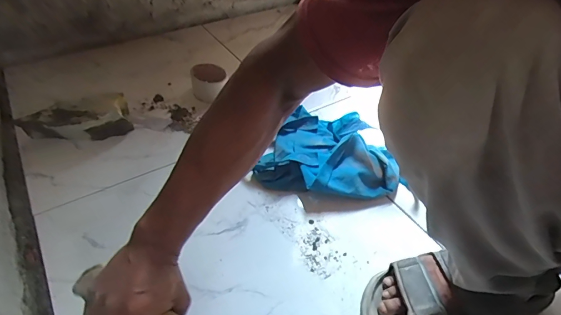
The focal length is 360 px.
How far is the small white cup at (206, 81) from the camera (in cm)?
79.2
